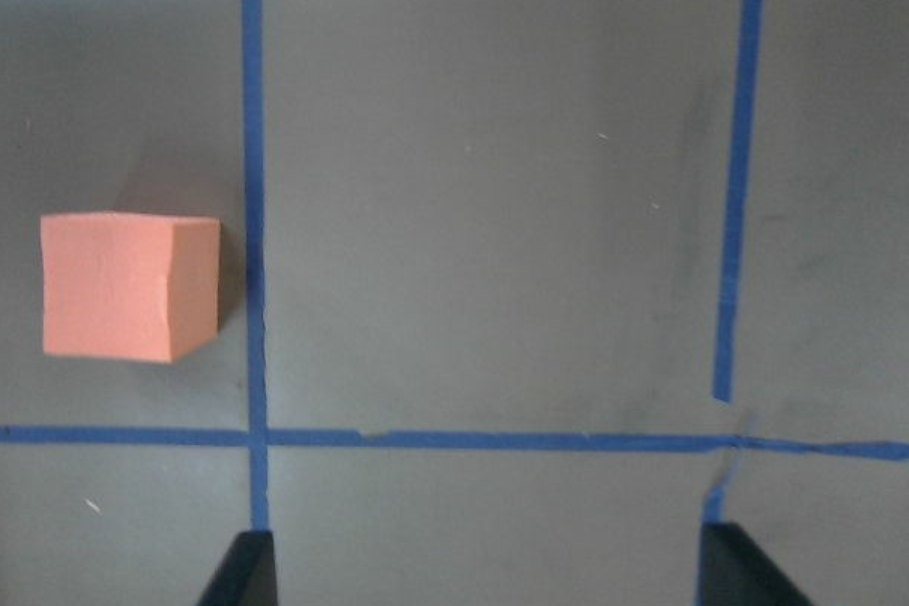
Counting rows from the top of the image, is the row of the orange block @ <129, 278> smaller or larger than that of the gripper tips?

smaller

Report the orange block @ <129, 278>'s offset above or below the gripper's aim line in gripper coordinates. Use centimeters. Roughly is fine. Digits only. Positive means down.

-5

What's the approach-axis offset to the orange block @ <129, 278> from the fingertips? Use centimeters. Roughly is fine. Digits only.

15

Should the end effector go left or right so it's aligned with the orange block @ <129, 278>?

left

